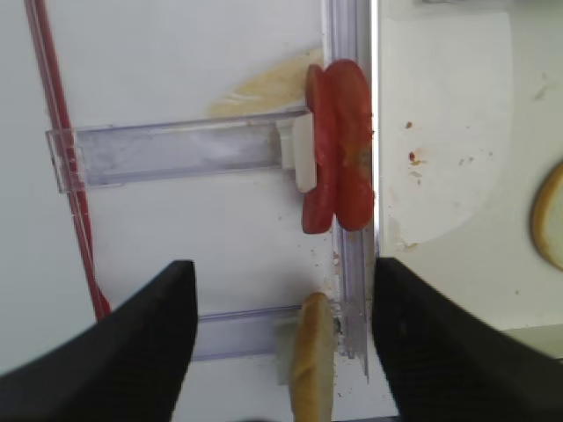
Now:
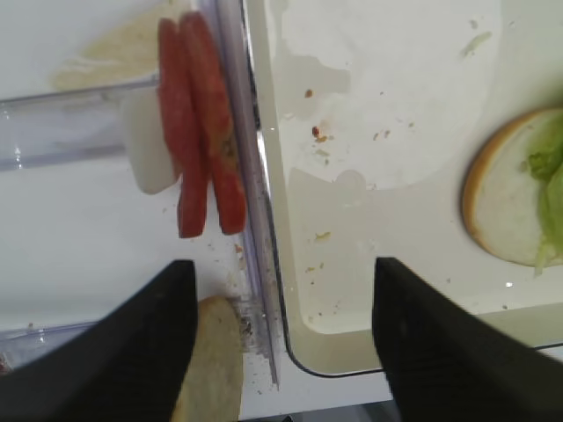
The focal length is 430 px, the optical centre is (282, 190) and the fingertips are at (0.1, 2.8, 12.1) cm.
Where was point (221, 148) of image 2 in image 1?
[359, 159]
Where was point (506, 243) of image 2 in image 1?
out of view
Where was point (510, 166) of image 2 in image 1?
out of view
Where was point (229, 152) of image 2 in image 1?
[365, 162]
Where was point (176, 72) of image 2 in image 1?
[328, 101]
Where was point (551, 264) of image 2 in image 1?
out of view
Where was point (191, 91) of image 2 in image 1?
[336, 116]
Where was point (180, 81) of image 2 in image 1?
[330, 107]
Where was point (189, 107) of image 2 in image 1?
[334, 128]
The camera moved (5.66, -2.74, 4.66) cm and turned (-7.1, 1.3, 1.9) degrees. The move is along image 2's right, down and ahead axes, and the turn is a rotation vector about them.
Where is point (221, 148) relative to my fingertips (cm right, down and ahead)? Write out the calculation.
Same point in image 1: (359, 159)
Lens distortion: small
Corrected for the turn = (359, 159) rotated by (7.1, -1.3, -1.9) degrees = (348, 102)
Disparity in x = 348 − 221 = 127 px
Pixels from centre = 348 − 282 = 66 px
Depth = (focal length × move right − pixels from centre × move ahead) / disparity = (430 × 5.66 − 66 × 4.66) / 127 = (2433.8 − 307.56) / 127 = 2126.24 / 127 = 16.7 cm
Right of the camera = (x − centre x) × depth / focal length = (221 − 282) × 16.7 / 430 = -2.4 cm
Down from the camera = (y − centre y) × depth / focal length = (148 − 190) × 16.7 / 430 = -1.6 cm
From the fingertips = (right, down, depth) − fingertips = (-2.4, -1.6, 16.7) − (0.1, 2.8, 12.1) = (-2.5, -4.4, 4.6) cm
Between the fingers? no
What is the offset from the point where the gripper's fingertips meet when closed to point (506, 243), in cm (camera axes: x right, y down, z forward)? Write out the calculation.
Same point in image 1: out of view, so can't triangulate
Depth ≈ 23.7 cm
Right of the camera = (x − centre x) × depth / focal length = (506 − 282) × 23.7 / 430 = 12.3 cm
Down from the camera = (y − centre y) × depth / focal length = (243 − 190) × 23.7 / 430 = 2.9 cm
From the fingertips = (right, down, depth) − fingertips = (12.3, 2.9, 23.7) − (0.1, 2.8, 12.1) = (12.2, 0.1, 11.6) cm
Between the fingers? no
